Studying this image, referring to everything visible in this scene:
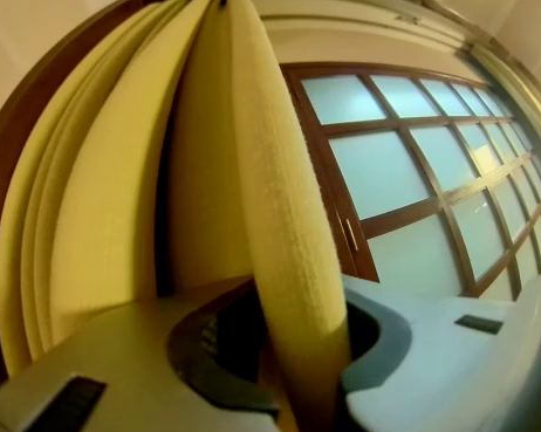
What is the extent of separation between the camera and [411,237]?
0.346 m

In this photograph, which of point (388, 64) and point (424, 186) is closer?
point (424, 186)

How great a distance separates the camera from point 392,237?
346mm

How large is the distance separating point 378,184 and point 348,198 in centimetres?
10.0

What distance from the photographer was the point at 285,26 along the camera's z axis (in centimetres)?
53.8

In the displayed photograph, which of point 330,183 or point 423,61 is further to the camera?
point 423,61

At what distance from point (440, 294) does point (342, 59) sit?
2.774 feet

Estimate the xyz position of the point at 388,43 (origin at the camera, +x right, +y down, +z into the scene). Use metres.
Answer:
(0.622, -0.906, 0.542)

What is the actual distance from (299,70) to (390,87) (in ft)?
1.169

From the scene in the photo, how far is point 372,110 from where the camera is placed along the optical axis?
423 millimetres

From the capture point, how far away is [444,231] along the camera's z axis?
34.1cm

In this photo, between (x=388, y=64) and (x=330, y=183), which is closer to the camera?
(x=330, y=183)

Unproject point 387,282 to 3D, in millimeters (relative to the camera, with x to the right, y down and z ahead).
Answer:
(242, 152, 328)

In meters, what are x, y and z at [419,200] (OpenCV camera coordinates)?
(0.377, -0.025, 0.358)

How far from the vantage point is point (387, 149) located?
15.44 inches

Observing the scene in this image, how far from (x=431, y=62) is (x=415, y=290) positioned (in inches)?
46.17

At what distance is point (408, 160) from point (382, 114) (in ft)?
0.564

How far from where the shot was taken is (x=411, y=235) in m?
0.346

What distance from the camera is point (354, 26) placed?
0.524 meters

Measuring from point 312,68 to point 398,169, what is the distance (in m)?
0.444

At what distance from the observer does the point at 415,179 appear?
37.2 centimetres
